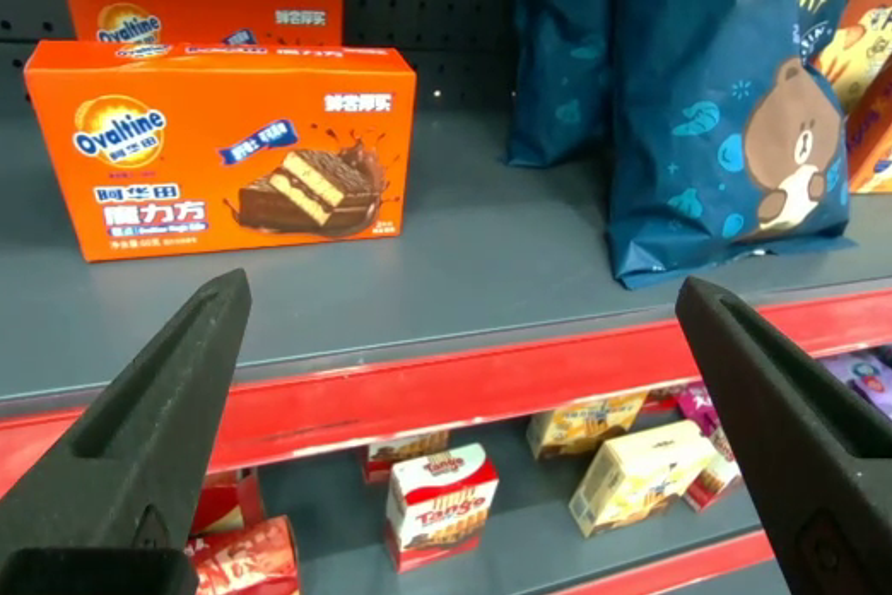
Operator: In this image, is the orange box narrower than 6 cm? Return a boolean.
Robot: false
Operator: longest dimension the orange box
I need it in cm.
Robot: 17.5 cm
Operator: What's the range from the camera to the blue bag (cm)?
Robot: 31.1 cm
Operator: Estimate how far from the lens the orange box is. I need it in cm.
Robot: 28.2 cm
